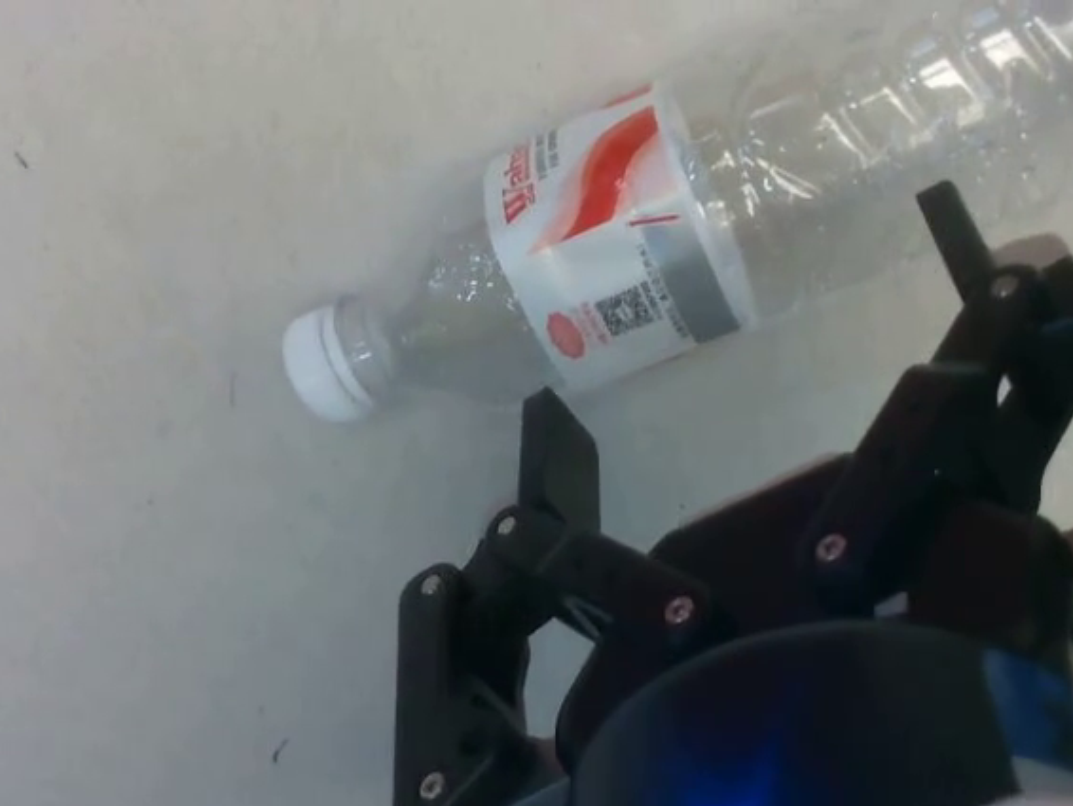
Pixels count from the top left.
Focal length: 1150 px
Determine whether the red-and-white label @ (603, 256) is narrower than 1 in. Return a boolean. false
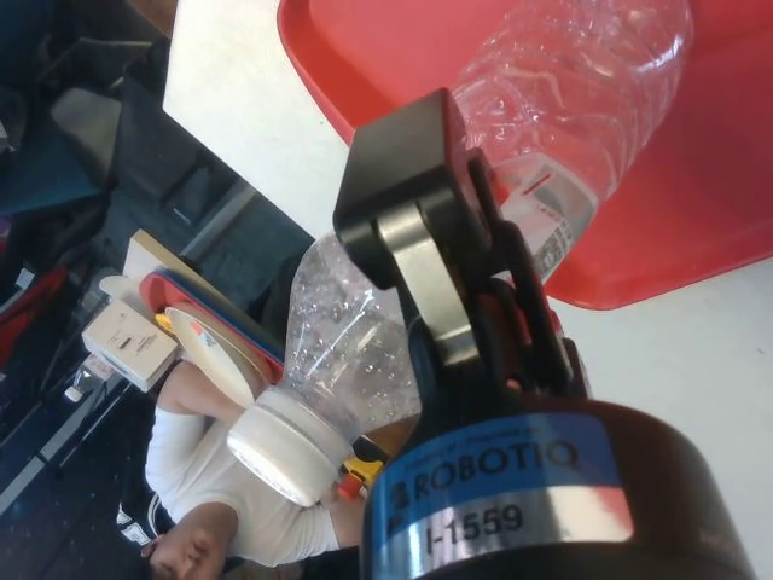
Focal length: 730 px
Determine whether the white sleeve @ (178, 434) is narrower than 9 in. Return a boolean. true
